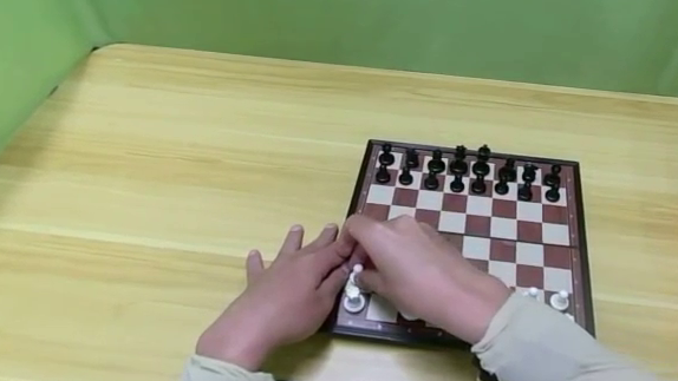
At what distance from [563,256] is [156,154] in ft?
1.495

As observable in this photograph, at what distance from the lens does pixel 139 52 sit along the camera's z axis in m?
0.813

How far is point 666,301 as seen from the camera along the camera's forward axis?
0.524 m

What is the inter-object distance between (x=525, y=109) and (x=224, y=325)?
1.455 feet

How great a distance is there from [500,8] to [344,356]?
1.448 ft

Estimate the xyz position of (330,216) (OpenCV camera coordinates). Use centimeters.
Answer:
(-0.7, 2.9, 62.4)

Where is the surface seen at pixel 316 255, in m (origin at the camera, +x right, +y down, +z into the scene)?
(-0.017, 0.059, 0.518)

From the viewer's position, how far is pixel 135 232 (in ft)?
2.047

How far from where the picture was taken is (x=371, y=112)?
2.304 feet

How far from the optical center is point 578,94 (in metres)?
0.700

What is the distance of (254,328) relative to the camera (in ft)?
1.484

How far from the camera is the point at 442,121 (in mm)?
686

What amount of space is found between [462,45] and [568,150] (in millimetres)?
201

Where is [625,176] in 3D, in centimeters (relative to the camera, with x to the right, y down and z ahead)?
(32.7, -1.4, 62.2)

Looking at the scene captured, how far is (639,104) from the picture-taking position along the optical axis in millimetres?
681

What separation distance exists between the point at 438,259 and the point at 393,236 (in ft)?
0.138

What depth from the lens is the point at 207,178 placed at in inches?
26.05
